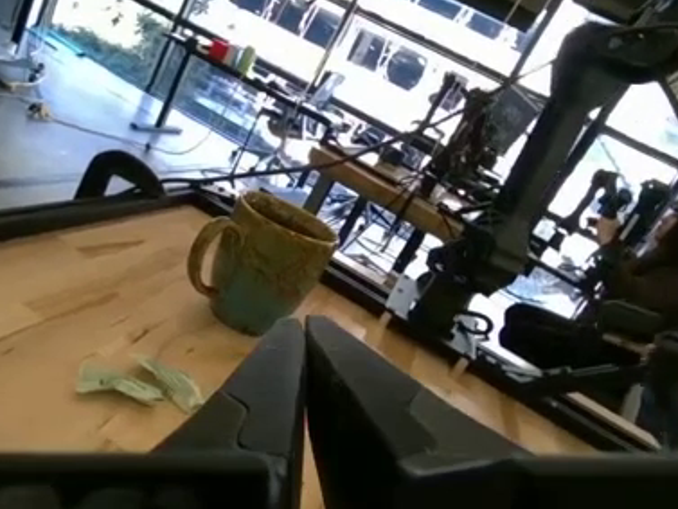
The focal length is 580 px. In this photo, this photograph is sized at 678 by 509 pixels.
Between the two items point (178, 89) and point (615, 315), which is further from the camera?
point (178, 89)

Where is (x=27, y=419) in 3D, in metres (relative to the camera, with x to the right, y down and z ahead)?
(-0.175, 0.094, 0.308)

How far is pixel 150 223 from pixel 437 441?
639 mm

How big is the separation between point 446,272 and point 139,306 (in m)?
0.42

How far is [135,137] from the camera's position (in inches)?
165.18

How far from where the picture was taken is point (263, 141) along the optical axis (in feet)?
14.51

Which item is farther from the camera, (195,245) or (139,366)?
(195,245)

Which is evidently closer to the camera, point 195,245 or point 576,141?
point 195,245

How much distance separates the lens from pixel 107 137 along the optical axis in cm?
404.6

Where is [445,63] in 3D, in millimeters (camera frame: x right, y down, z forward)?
(746, -1376, 4311)

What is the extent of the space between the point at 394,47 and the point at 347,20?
1.304ft

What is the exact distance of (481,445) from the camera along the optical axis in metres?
0.06

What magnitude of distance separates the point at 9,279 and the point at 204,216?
0.38m

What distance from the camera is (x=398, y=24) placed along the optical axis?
14.034ft

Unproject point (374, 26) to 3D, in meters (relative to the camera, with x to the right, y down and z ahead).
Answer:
(0.249, -1.669, 4.291)

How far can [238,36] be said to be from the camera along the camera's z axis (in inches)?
171.49

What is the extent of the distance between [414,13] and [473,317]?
12.835 ft

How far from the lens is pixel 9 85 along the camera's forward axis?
387.8 centimetres

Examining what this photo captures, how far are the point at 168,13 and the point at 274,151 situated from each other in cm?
139.2

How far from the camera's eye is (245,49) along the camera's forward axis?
14.061 feet

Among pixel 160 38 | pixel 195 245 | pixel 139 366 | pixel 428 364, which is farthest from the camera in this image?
pixel 160 38

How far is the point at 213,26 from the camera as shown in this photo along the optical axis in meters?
4.36

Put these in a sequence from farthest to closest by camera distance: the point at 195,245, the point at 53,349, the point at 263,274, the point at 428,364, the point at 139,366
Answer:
the point at 428,364 → the point at 263,274 → the point at 195,245 → the point at 139,366 → the point at 53,349
